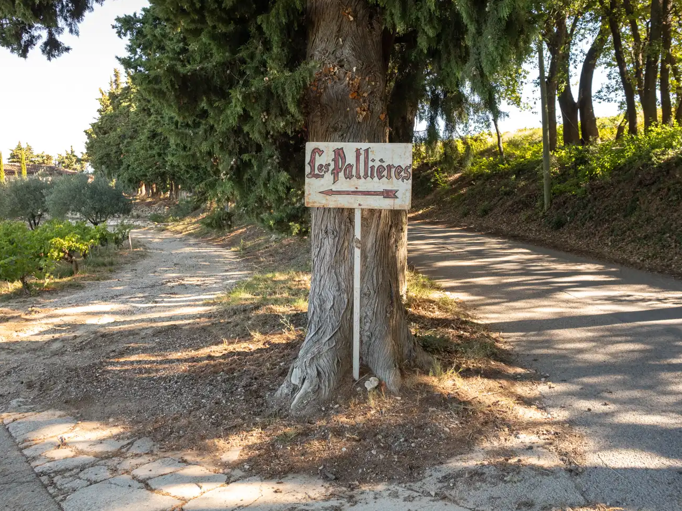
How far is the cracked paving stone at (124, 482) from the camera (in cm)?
382.6
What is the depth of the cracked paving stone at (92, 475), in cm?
395.9
